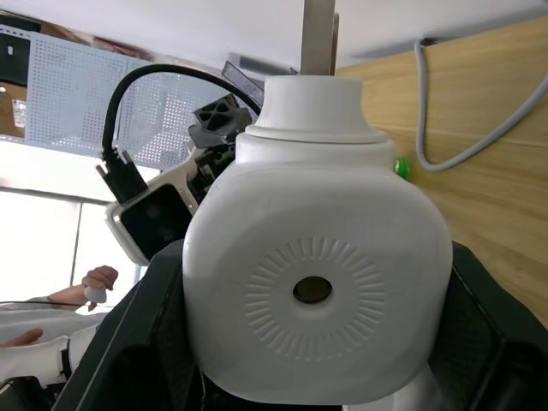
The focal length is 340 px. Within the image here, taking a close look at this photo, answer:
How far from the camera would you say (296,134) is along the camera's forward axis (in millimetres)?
68

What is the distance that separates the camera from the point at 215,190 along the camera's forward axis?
0.230ft

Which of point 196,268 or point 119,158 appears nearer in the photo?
point 196,268

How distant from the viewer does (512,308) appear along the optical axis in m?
0.061

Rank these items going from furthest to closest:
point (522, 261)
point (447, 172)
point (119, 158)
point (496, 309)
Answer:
1. point (447, 172)
2. point (522, 261)
3. point (119, 158)
4. point (496, 309)

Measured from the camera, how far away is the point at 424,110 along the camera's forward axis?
41.9cm

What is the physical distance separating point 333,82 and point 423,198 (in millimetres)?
30

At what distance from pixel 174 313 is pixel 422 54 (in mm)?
489

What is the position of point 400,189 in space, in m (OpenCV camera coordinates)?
(0.025, -0.003, 0.067)

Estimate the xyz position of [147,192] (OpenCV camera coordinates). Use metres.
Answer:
(-0.077, -0.007, 0.205)

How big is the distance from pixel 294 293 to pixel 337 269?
11 mm

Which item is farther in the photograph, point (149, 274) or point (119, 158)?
point (119, 158)

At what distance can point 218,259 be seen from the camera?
0.066m

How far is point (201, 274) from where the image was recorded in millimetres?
67

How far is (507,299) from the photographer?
6.3 cm

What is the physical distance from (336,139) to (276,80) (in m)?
0.018

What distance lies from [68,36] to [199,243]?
1.427 meters

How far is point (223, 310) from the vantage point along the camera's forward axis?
70 mm

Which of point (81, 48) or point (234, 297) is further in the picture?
point (81, 48)

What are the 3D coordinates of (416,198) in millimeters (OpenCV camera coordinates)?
(29, -1, 68)

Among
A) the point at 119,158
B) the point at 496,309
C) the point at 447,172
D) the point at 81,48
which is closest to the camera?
the point at 496,309

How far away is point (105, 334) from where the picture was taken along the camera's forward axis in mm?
60

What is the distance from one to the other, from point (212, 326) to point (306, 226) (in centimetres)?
3.0
